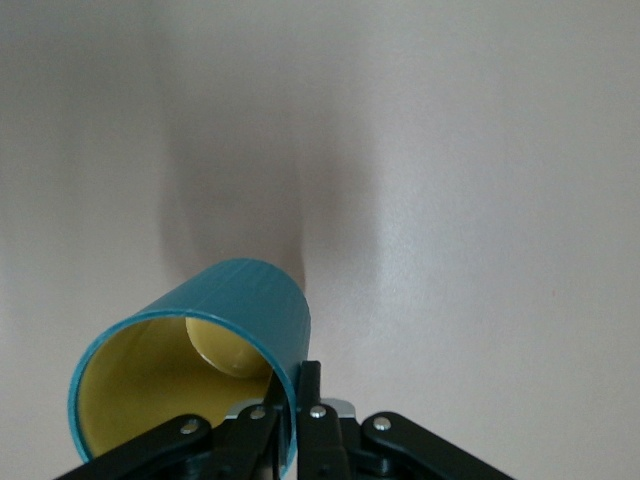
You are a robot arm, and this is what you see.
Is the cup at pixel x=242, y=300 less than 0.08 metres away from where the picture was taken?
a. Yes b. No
b. No
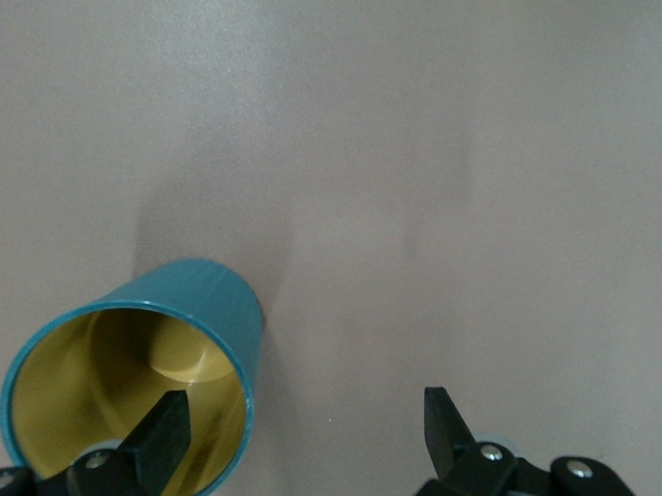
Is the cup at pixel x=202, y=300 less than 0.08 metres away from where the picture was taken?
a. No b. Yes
a. No
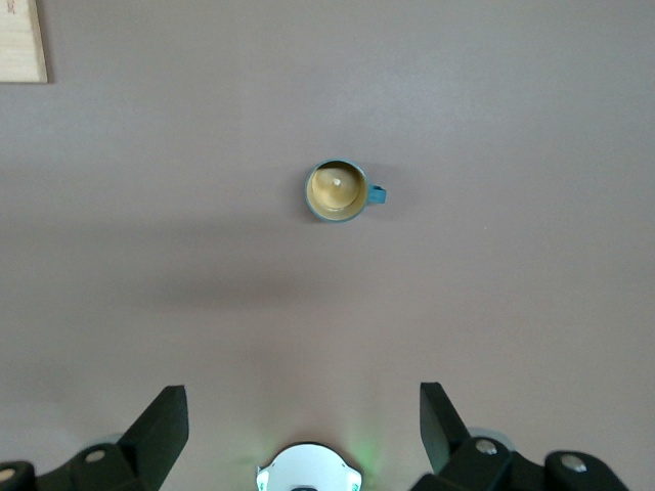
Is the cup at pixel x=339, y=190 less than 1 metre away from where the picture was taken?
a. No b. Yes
b. Yes
